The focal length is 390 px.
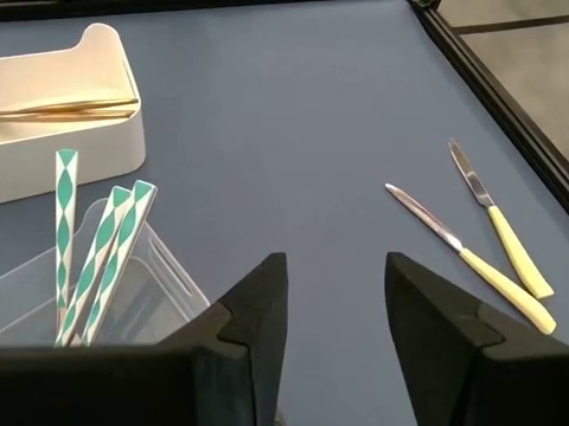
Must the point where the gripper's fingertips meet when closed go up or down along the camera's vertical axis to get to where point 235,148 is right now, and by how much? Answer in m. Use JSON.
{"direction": "up", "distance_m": 0.092}

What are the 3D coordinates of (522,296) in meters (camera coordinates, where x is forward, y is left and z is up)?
(0.379, -0.241, -0.085)

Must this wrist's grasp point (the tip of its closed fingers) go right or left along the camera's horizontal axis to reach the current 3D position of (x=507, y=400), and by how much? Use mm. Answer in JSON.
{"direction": "right", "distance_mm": 18}

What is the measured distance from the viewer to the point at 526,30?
236.7cm

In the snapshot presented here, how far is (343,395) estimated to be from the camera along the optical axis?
32.0 centimetres

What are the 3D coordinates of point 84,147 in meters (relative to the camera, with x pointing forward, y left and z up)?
(0.337, 0.172, 0.057)

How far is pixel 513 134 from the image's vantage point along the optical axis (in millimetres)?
508

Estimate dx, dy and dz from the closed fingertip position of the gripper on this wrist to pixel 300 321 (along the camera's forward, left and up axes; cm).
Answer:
(23.9, 0.0, -7.9)

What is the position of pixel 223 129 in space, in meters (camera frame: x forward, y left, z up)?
(0.452, 0.071, 0.097)

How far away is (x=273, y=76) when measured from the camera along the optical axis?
0.511 meters

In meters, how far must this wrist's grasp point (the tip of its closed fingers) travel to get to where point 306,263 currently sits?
0.271

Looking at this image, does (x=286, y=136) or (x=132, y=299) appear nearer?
(x=132, y=299)

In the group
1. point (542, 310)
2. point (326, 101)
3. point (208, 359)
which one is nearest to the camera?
point (208, 359)

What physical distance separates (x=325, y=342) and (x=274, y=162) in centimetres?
20.2

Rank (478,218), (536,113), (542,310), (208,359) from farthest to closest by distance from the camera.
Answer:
(536,113), (478,218), (542,310), (208,359)

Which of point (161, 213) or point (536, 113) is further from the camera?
point (536, 113)

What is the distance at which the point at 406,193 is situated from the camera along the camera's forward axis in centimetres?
43.7

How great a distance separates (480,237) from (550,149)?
17.9cm

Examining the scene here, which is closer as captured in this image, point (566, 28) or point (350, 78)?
point (350, 78)

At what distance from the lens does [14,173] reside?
1.097 feet

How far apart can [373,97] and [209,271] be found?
32.4 cm

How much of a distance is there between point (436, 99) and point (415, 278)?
51.4 cm

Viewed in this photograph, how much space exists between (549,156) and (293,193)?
1.114 ft

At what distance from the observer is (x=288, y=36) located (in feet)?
1.844

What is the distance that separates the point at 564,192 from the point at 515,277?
0.150 metres

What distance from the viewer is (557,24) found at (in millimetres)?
2454

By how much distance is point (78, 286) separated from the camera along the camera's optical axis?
0.275 meters
